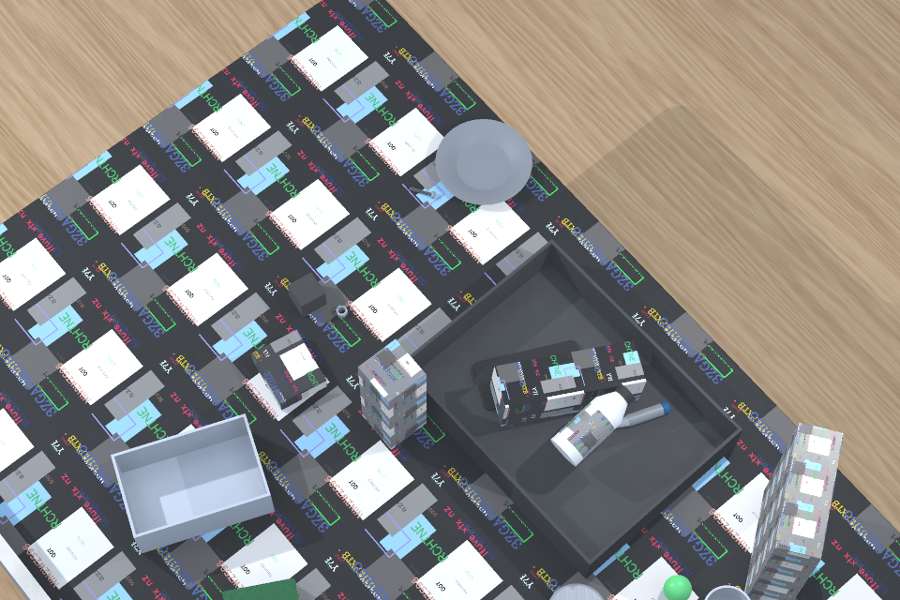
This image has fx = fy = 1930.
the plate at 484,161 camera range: 2.99 meters
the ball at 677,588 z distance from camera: 2.69 meters
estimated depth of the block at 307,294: 2.86 meters
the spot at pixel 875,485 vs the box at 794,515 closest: the box at 794,515
